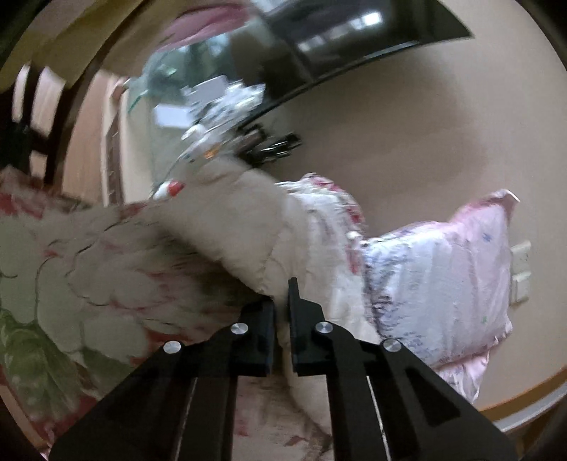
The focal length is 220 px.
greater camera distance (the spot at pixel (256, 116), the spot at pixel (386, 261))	The spot at pixel (256, 116)
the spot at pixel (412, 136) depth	44.9 centimeters
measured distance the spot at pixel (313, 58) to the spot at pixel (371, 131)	24.4 centimeters
